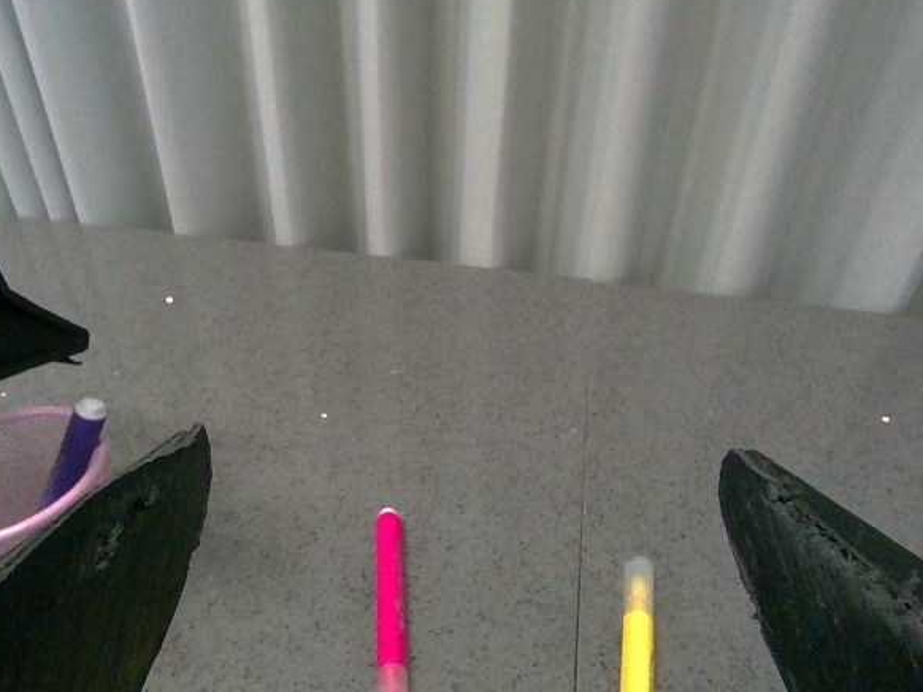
Q: With the yellow marker located at (639, 576) as reference, answer right or left: where is the pink pen located at (392, 643) in the image?
A: left
Q: If the gripper were moved 9 inches forward, would its fingertips stop short of the pink pen located at (392, 643)?
A: nope
